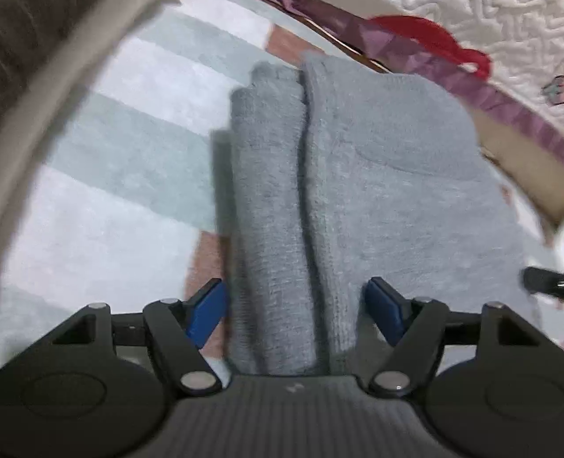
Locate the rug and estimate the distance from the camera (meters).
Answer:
(122, 183), 0.174 meters

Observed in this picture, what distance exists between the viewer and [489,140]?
0.460 metres

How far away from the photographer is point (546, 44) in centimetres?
29.9

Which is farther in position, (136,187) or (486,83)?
(486,83)

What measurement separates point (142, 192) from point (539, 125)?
57.1cm

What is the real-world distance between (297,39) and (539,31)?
0.345 meters

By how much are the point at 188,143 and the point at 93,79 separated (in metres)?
0.088

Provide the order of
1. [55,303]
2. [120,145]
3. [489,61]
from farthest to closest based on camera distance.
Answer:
1. [489,61]
2. [120,145]
3. [55,303]

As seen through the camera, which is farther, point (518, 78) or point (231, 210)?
point (518, 78)

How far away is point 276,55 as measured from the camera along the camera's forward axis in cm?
30.2

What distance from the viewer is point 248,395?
0.061m

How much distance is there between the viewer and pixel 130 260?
0.159 m

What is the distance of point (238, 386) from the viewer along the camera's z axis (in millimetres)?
64

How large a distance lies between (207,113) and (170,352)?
0.192 m

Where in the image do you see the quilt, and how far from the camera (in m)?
(511, 15), 0.292 m

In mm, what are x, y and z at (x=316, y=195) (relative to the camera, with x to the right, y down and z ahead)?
(16, -15, 153)

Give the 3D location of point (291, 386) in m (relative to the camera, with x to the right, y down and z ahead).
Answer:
(0.002, 0.033, 0.063)

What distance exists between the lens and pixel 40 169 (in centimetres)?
14.9

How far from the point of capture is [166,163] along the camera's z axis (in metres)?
0.193

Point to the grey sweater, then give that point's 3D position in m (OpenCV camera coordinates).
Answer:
(361, 209), at (0.041, -0.010, 0.170)
